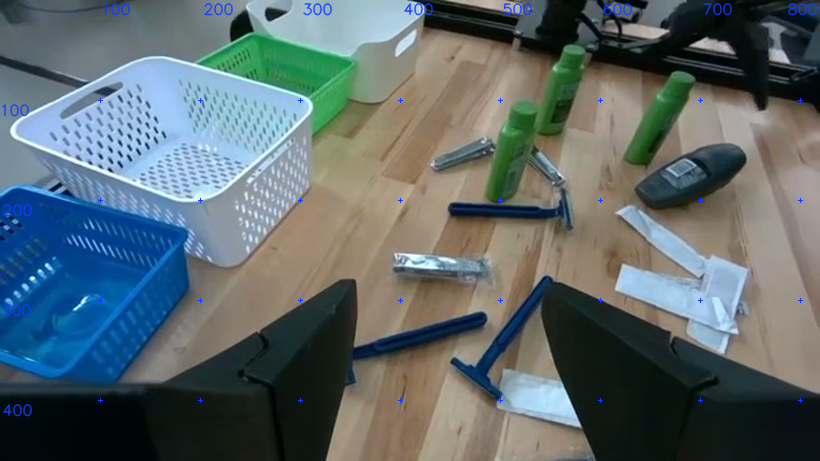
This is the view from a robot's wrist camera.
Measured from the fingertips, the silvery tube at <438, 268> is 8.9 in away.
